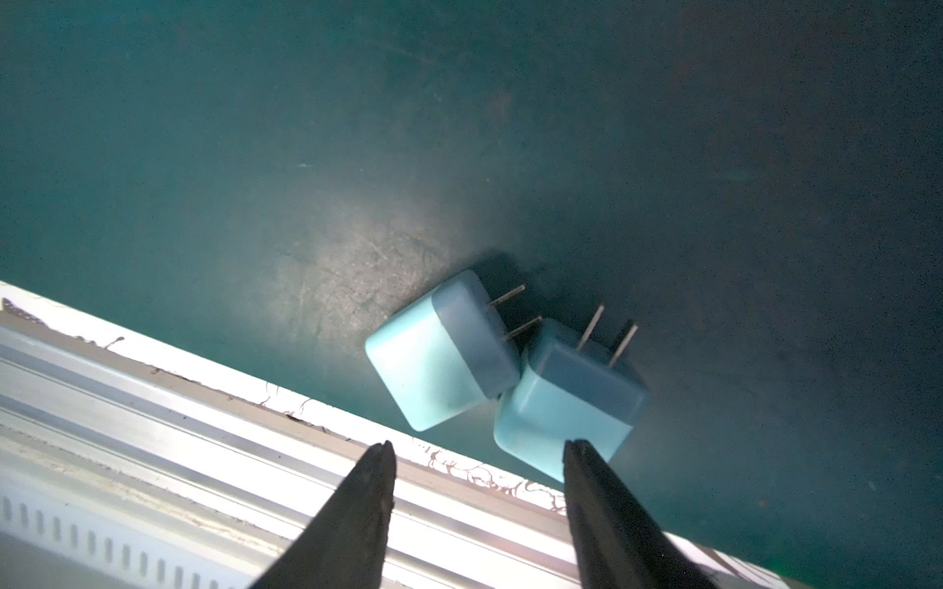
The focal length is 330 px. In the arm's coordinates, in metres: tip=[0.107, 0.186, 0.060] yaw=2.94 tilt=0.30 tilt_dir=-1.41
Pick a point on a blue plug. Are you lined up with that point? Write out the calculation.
Blue plug: at (566, 409)
Going straight down, the gripper lands at: (492, 413)
Error right in the picture ≈ 0.026 m
Error up in the picture ≈ 0.007 m
Picture right, in the arm's axes = (cos(yaw), sin(yaw)) = (cos(2.94), sin(2.94)) = (-0.980, 0.200)
Picture up, in the arm's axes = (-sin(yaw), cos(yaw)) = (-0.200, -0.980)
Move = error right * picture right + error up * picture up = 0.026 * (-0.980, 0.200) + 0.007 * (-0.200, -0.980) = (-0.027, -0.002) m
Goal = tip + move = (0.107, 0.186) + (-0.027, -0.002) = (0.080, 0.184) m
Distance to move = sqrt((-0.027)^2 + (-0.002)^2) = 0.027 m
Lined up (within 0.02 m)? 0.027 >= 0.02, so no
